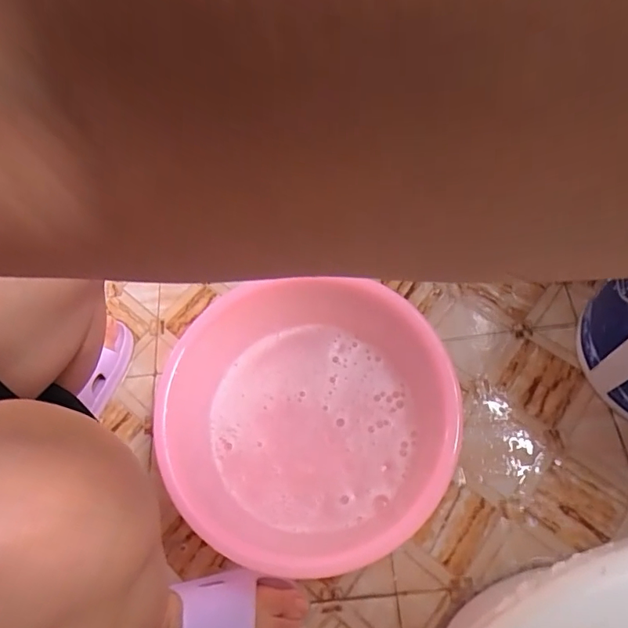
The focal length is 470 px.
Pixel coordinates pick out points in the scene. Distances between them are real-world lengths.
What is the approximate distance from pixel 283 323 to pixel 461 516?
0.332m

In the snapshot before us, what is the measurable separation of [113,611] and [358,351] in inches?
18.16

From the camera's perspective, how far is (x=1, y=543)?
17.4 centimetres

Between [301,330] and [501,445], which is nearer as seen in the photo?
[501,445]

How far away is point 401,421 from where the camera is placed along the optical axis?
600 millimetres

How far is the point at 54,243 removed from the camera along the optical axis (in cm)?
9.2

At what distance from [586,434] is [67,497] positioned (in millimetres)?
593

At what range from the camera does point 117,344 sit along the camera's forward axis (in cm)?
68.0

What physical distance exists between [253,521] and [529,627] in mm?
407

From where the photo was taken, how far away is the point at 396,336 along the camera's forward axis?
1.970 feet

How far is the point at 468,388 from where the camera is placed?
629mm

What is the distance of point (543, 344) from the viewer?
63.6 centimetres

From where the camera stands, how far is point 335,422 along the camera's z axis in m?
0.605

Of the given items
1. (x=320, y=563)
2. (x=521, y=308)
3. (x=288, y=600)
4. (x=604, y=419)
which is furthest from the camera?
(x=521, y=308)

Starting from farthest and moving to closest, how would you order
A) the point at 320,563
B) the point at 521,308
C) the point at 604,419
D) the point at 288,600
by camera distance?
the point at 521,308, the point at 604,419, the point at 288,600, the point at 320,563

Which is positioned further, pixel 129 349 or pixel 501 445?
pixel 129 349

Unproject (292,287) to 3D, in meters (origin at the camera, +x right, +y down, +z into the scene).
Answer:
(-0.028, -0.034, 0.610)

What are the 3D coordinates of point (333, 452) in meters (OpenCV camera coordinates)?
(0.024, 0.176, 0.592)

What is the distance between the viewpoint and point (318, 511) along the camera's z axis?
0.562 meters

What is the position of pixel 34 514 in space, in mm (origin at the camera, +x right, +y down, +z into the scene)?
(-111, 79, 185)

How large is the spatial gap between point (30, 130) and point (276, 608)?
1.857ft

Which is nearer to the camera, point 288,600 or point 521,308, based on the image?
point 288,600

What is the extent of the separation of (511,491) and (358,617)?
23.1cm
